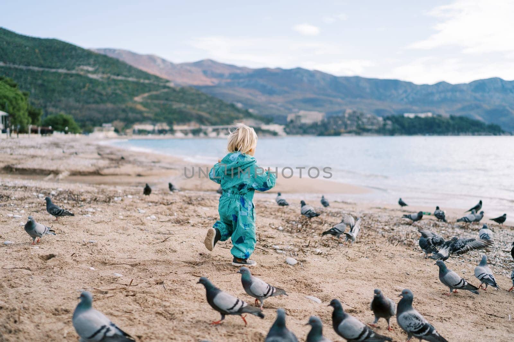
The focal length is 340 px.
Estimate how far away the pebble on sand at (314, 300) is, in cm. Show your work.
Edge pixels: (306, 295), (321, 303)
True size ≈ 19.4 cm
Size in the image = √((321 − 306)² + (303 − 295)²) = 17 px
Depth = focal length × true size / size in the image = 340 × 19.4 / 17 = 388.0 cm
